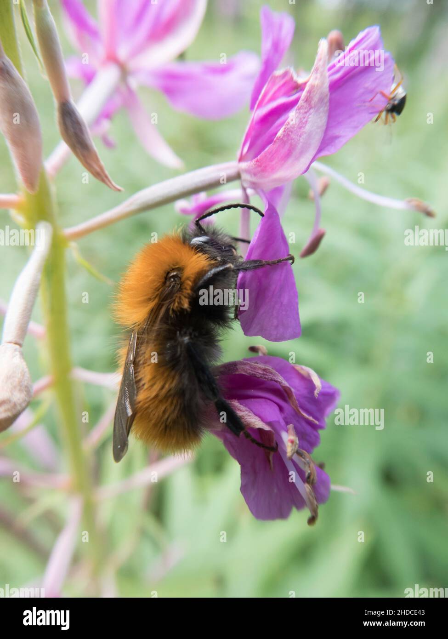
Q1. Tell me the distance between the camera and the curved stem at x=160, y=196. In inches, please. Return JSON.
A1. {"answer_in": 2.0}

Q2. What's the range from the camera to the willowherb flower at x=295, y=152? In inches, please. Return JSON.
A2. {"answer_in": 1.9}

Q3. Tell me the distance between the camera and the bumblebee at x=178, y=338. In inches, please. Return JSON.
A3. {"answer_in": 2.0}

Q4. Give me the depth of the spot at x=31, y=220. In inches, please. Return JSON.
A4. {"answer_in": 2.1}

